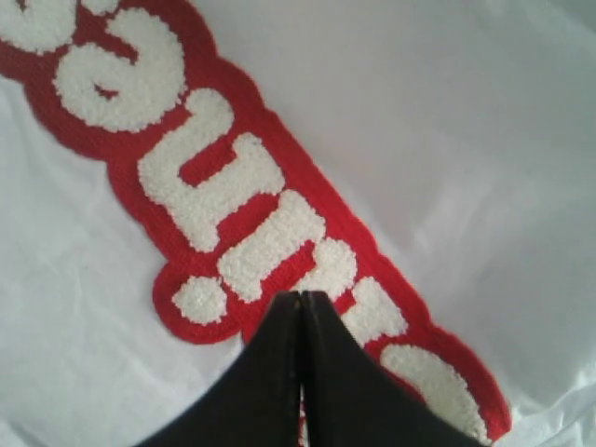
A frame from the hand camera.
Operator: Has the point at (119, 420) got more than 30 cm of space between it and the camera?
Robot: no
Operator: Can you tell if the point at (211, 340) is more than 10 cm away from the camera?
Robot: yes
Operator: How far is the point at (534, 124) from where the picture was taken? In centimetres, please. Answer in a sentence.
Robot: I'd say 21 cm.
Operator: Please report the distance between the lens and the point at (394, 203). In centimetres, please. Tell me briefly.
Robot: Approximately 20 cm.
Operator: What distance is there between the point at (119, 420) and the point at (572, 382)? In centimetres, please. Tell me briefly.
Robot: Best guess: 21 cm.
